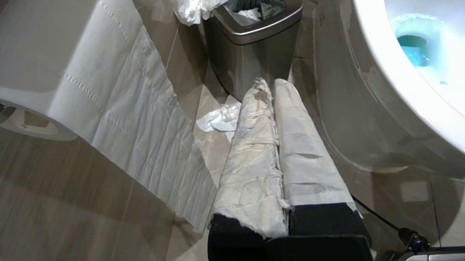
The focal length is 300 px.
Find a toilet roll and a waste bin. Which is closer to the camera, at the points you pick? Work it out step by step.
Toilet roll: pixel (64, 63), depth ≈ 15.3 cm
Waste bin: pixel (251, 49), depth ≈ 62.5 cm
Depths: 15.3 < 62.5
Closer to the camera: toilet roll
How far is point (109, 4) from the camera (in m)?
0.178
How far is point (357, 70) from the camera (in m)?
0.432
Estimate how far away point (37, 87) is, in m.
0.143
